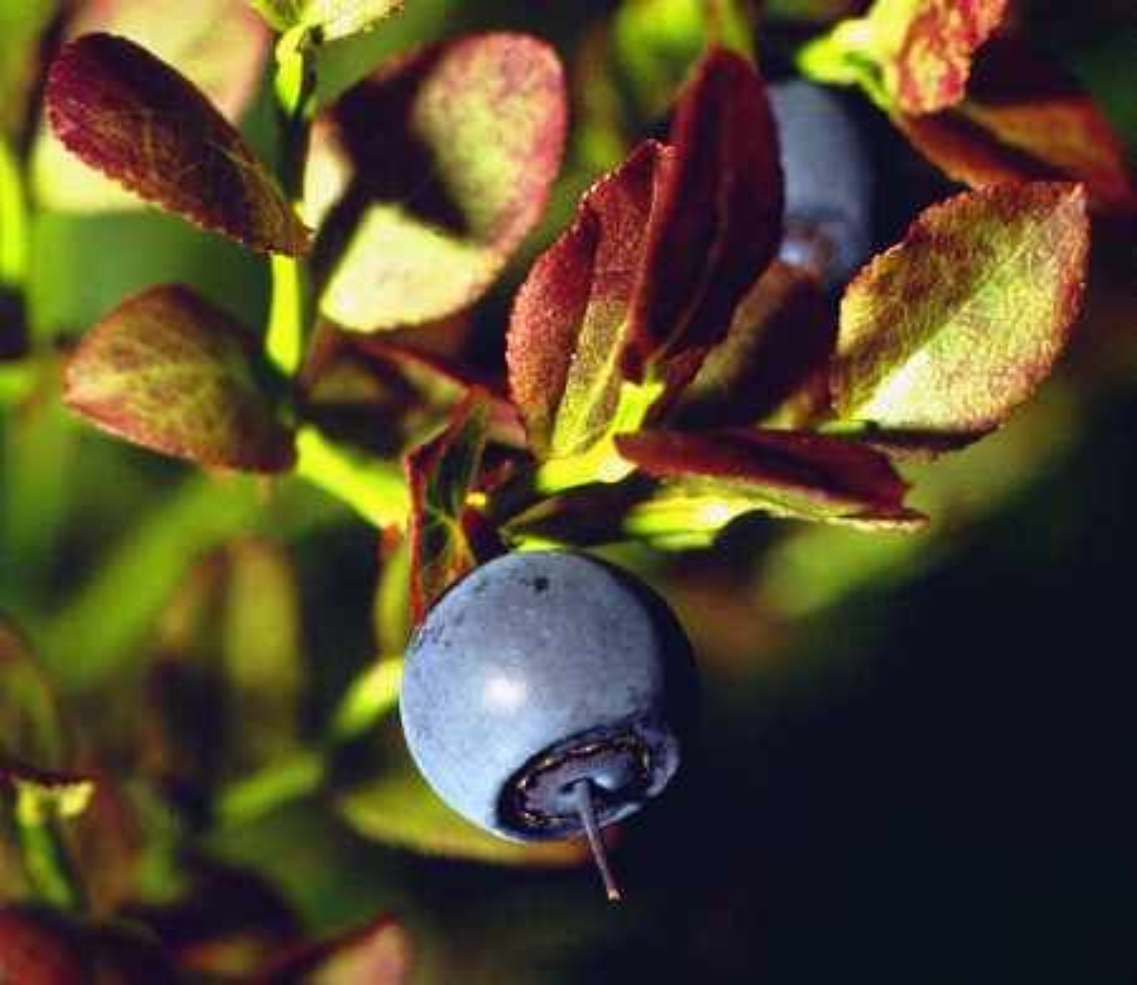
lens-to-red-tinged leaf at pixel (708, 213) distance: 75 millimetres
